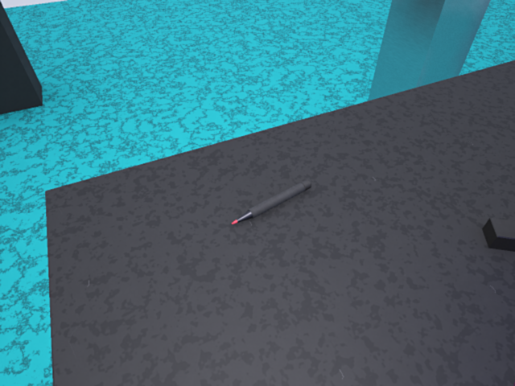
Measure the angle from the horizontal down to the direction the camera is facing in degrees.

44°.

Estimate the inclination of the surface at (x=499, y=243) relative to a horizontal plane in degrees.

90°.

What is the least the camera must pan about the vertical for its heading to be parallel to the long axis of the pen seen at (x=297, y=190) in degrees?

55°.

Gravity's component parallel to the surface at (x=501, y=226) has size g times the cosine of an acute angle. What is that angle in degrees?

90°.

